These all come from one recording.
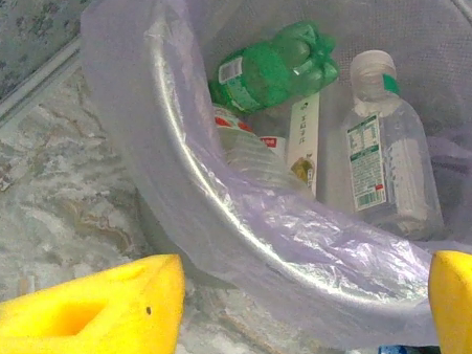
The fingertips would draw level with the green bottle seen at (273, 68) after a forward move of 0.262 m.
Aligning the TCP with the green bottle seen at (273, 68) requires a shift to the left.
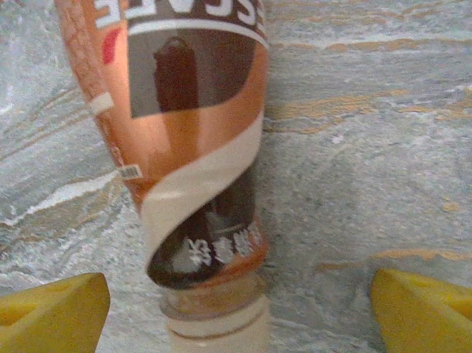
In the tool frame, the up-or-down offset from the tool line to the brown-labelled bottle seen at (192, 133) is 0.052 m up.
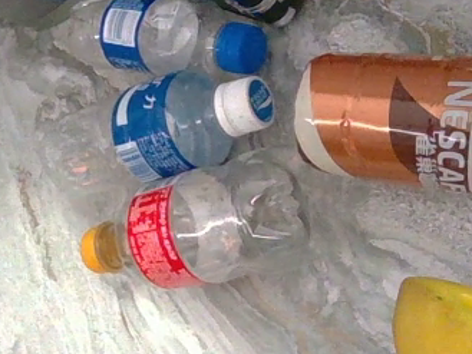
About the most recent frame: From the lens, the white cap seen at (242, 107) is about 0.300 m away.
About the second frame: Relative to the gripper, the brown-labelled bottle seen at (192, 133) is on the left.
